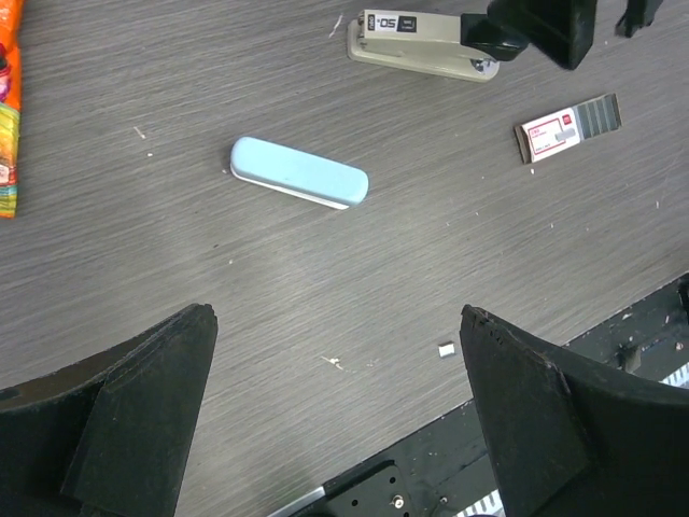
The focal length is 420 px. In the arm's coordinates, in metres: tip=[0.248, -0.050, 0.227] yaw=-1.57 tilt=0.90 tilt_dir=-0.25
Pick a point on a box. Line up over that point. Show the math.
Box: at (544, 137)
Going straight down, the gripper lands at: (262, 278)
Offset right in the image ≈ 0.278 m
Offset up in the image ≈ 0.138 m
Image right, in the arm's axes = (cos(yaw), sin(yaw)) = (cos(-1.57), sin(-1.57)) = (0.001, -1.000)
Image up, in the arm's axes = (-sin(yaw), cos(yaw)) = (1.000, 0.001)
Move = offset right * image right + offset up * image up = 0.278 * (0.001, -1.000) + 0.138 * (1.000, 0.001) = (0.138, -0.278) m
New position = tip + move = (0.248, -0.050) + (0.138, -0.278) = (0.386, -0.328) m
Distance to move = sqrt(0.138^2 + (-0.278)^2) = 0.310 m
Lined up already (within 0.02 m)? 0.310 >= 0.02, so no
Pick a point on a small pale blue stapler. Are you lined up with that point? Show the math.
Small pale blue stapler: at (326, 182)
Going straight down, the gripper lands at: (262, 278)
Offset right in the image ≈ 0.042 m
Offset up in the image ≈ 0.073 m
Image right, in the arm's axes = (cos(yaw), sin(yaw)) = (cos(-1.57), sin(-1.57)) = (0.001, -1.000)
Image up, in the arm's axes = (-sin(yaw), cos(yaw)) = (1.000, 0.001)
Move = offset right * image right + offset up * image up = 0.042 * (0.001, -1.000) + 0.073 * (1.000, 0.001) = (0.073, -0.042) m
New position = tip + move = (0.248, -0.050) + (0.073, -0.042) = (0.321, -0.092) m
Distance to move = sqrt(0.073^2 + (-0.042)^2) = 0.084 m
Lined up (within 0.02 m)? 0.084 >= 0.02, so no
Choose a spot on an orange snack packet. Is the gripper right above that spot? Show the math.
Orange snack packet: at (8, 194)
Going straight down, the gripper lands at: (262, 278)
Offset right in the image ≈ -0.172 m
Offset up in the image ≈ 0.060 m
Image right, in the arm's axes = (cos(yaw), sin(yaw)) = (cos(-1.57), sin(-1.57)) = (0.001, -1.000)
Image up, in the arm's axes = (-sin(yaw), cos(yaw)) = (1.000, 0.001)
Move = offset right * image right + offset up * image up = -0.172 * (0.001, -1.000) + 0.060 * (1.000, 0.001) = (0.060, 0.172) m
New position = tip + move = (0.248, -0.050) + (0.060, 0.172) = (0.308, 0.122) m
Distance to move = sqrt(0.060^2 + 0.172^2) = 0.182 m
Lined up (within 0.02 m)? 0.182 >= 0.02, so no
